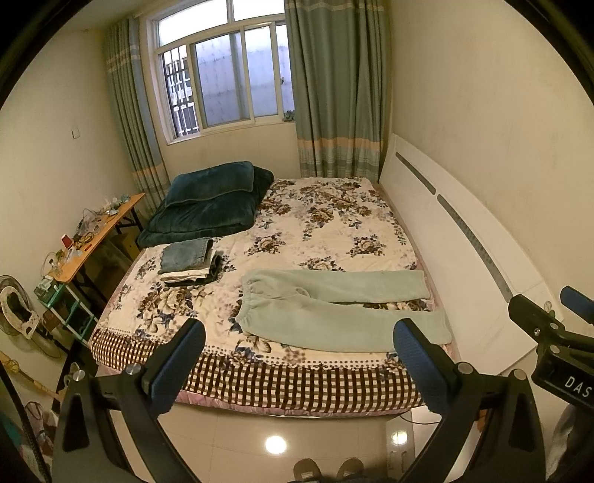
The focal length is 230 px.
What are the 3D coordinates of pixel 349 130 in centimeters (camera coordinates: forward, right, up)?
(184.9, 46.7, 111.5)

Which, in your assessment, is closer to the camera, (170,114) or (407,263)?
(407,263)

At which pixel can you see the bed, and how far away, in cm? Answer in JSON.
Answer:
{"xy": [334, 230], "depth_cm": 141.3}

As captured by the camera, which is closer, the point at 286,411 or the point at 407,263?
the point at 286,411

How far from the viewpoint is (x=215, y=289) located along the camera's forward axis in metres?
1.121

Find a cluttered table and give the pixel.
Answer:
[97,238]

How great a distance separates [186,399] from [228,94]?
8.270 feet

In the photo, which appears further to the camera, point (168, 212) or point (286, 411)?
point (168, 212)

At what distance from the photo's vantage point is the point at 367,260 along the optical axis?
119.5 centimetres

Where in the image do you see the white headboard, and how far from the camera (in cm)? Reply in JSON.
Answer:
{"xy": [464, 238], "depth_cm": 83.7}

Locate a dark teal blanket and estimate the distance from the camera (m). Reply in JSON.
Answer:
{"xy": [212, 204], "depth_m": 1.530}

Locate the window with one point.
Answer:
(227, 74)

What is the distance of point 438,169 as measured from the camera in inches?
42.16

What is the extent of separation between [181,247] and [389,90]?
7.062 feet

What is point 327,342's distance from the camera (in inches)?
33.54

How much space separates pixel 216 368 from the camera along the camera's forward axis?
2.574 feet

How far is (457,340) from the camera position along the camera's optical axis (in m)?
0.768

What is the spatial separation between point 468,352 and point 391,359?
1.149 feet

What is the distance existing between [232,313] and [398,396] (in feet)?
2.629

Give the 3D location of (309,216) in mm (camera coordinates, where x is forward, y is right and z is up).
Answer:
(1557, 71, 239)

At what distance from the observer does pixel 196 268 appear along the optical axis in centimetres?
110.0

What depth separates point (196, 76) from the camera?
1.659m
